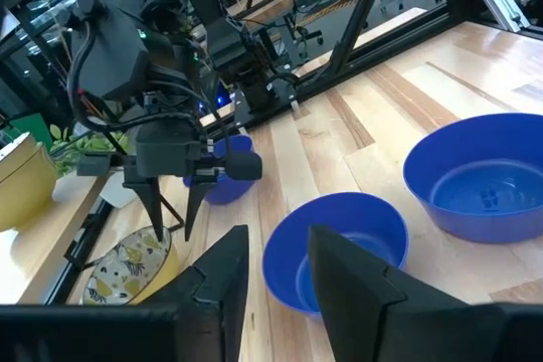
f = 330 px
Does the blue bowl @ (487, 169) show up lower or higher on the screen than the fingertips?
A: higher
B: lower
A: higher
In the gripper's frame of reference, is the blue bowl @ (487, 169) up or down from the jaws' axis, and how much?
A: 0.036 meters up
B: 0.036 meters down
B: 0.036 meters down
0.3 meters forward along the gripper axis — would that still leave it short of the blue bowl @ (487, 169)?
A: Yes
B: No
B: No
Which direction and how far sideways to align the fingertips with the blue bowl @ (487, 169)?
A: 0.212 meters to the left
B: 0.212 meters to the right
B: 0.212 meters to the right
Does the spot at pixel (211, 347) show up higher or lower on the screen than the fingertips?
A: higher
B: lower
B: lower
